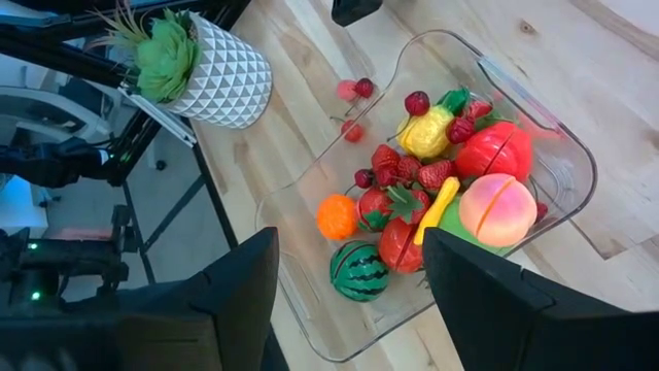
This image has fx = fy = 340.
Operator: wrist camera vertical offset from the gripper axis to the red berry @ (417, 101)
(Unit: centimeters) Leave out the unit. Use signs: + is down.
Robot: -1.9
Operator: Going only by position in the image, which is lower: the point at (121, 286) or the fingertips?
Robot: The point at (121, 286)
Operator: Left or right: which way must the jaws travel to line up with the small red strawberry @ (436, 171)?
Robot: right
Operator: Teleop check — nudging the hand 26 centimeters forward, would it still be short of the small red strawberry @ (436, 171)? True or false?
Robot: False
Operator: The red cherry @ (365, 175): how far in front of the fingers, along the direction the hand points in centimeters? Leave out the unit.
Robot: 25.2
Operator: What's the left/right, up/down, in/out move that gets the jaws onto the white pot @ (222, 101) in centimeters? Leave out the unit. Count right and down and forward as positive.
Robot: -15.2, -0.2, +36.4
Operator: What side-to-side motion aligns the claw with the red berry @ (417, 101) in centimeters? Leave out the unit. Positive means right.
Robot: +7.1
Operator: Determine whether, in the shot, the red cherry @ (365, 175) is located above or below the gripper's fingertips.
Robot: Above
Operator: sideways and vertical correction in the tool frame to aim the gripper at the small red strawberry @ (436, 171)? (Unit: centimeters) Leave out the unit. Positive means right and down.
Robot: +8.6, +3.9
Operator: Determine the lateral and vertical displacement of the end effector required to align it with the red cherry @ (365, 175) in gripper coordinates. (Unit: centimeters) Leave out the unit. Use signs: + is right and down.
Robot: +2.9, +6.4
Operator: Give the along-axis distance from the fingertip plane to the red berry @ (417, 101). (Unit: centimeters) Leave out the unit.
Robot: 21.9
